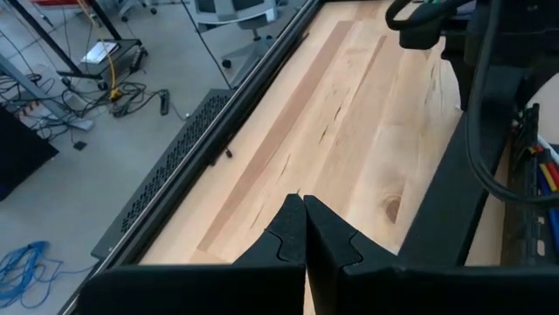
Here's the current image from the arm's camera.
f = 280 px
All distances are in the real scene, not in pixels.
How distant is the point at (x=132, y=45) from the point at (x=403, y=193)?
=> Close to 2864mm.
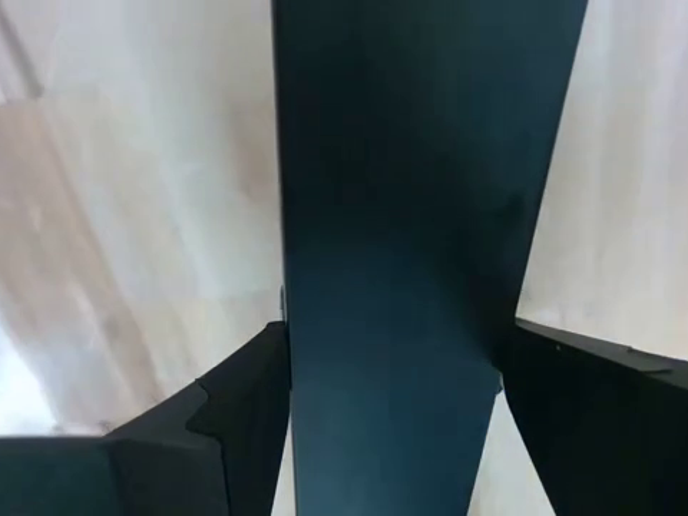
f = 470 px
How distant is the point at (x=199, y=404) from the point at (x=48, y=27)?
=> Close to 124mm.
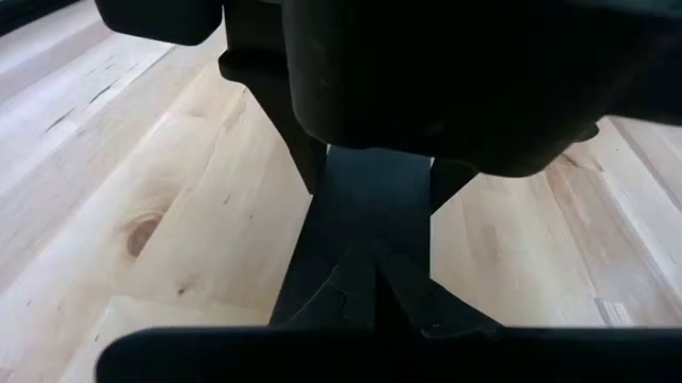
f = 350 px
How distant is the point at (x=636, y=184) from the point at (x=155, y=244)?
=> Close to 357mm.
